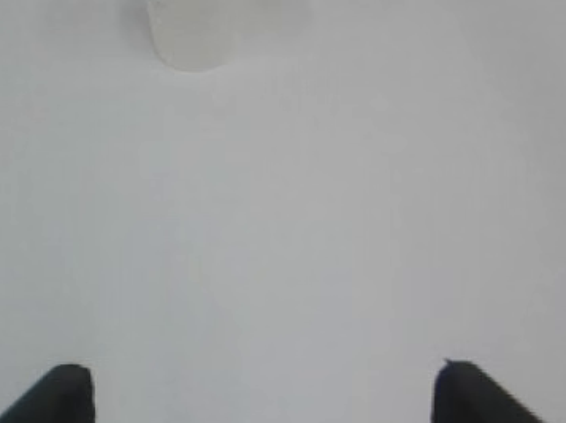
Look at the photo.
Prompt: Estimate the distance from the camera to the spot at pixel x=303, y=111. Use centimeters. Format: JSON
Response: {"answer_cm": 49.8}

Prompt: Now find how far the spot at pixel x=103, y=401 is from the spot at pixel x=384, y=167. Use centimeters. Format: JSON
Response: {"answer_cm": 21.4}

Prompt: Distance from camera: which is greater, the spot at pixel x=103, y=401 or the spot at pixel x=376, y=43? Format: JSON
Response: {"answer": "spot at pixel x=376, y=43"}

